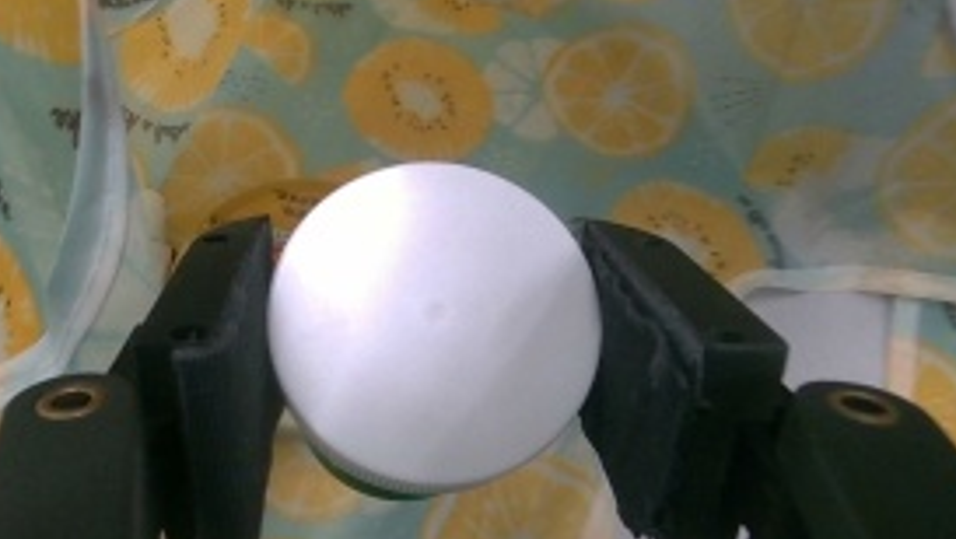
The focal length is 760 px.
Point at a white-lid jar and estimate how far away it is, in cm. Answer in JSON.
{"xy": [432, 327], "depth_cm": 8.3}
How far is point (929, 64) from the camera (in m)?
0.202
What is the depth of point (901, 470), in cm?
6.2
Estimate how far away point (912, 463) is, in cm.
6.3
